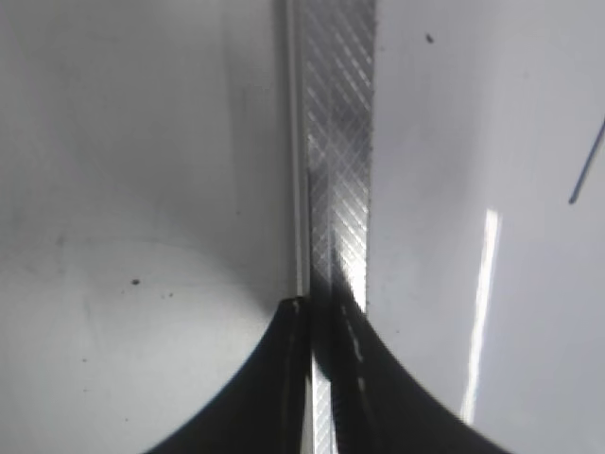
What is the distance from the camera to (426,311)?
12.7cm

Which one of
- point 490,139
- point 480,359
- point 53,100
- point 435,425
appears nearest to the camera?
point 435,425

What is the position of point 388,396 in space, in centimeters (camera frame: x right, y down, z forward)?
(1.4, 3.0, 7.6)

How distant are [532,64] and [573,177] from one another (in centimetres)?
3.4

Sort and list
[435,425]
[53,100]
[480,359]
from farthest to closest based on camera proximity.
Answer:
[480,359]
[53,100]
[435,425]

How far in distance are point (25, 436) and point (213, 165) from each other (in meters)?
0.09

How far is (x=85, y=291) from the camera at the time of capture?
106mm

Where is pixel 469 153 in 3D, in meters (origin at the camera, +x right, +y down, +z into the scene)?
(0.040, -0.014, 0.111)

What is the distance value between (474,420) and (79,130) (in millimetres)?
142

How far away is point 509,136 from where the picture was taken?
4.39 inches

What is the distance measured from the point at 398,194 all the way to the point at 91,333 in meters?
0.08

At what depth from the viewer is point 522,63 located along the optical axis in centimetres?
10.5

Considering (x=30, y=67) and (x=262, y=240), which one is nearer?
(x=30, y=67)

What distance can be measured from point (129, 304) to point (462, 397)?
10.4cm

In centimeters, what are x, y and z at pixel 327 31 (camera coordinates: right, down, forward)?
(0.5, -3.4, 8.8)

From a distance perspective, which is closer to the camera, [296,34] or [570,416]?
[296,34]

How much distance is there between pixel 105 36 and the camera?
8.7 centimetres

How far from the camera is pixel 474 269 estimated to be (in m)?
0.12

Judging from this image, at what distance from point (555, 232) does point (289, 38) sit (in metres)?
0.09

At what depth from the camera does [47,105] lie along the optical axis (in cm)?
9.1

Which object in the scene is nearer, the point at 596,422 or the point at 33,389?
the point at 33,389

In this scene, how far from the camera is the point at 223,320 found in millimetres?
117

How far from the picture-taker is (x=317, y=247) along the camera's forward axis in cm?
10.3
